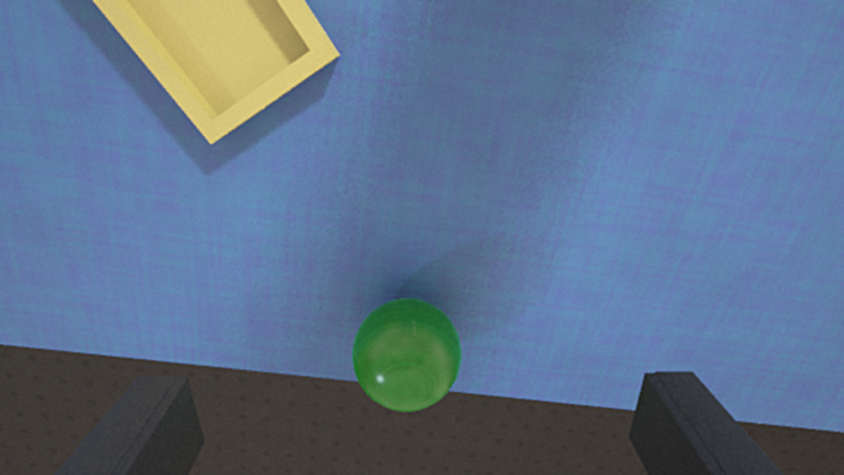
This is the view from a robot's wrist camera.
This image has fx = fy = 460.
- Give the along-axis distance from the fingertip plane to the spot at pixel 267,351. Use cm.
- 12.5 centimetres
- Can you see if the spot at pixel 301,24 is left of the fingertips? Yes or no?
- Yes
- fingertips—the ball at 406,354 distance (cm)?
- 9.0 centimetres
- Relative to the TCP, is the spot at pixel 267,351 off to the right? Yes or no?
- No
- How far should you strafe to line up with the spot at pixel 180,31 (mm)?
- 97 millimetres left
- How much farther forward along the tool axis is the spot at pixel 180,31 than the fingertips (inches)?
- 4.8 inches
